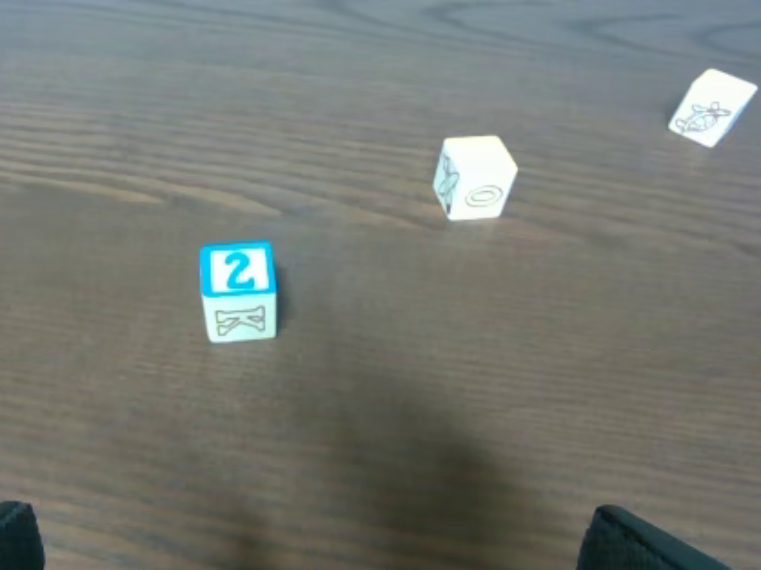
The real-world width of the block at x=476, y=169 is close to 4.0 cm.
